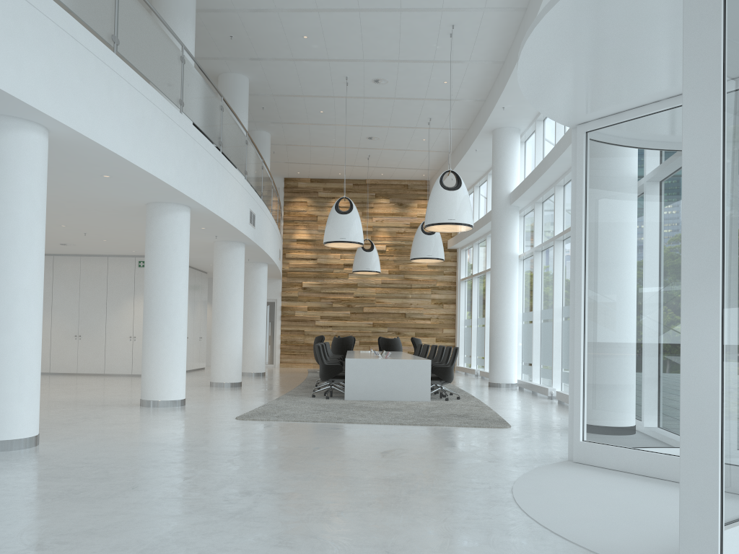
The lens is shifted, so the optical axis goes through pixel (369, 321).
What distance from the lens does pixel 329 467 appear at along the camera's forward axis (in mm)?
5459

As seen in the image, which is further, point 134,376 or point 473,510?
point 134,376

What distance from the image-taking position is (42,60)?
5805 millimetres

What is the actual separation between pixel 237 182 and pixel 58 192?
3.48 m

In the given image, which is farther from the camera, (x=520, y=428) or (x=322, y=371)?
(x=322, y=371)

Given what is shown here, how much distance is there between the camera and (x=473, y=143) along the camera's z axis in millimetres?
16419

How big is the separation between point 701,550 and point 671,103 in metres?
3.79

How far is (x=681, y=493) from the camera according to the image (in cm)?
295

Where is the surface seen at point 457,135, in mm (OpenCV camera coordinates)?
(2420, -5096, 17520)

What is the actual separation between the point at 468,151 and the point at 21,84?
1320 cm

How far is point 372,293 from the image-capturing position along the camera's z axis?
73.8ft

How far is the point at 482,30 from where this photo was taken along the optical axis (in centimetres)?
1157

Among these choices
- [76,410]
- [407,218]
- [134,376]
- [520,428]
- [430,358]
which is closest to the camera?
[520,428]

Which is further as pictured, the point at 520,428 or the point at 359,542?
the point at 520,428

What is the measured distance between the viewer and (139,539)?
3.45 meters

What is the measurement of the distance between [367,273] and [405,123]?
4800 millimetres

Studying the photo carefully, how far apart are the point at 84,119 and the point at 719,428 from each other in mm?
6258

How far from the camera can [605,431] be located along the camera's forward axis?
18.6 feet

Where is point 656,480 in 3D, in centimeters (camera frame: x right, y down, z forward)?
(231, 128, 515)

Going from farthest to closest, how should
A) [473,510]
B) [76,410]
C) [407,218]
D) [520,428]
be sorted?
1. [407,218]
2. [76,410]
3. [520,428]
4. [473,510]

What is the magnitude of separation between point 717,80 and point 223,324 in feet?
38.2

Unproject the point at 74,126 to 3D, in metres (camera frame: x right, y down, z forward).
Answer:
(-2.90, -1.92, 6.31)

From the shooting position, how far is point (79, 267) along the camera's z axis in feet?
53.8
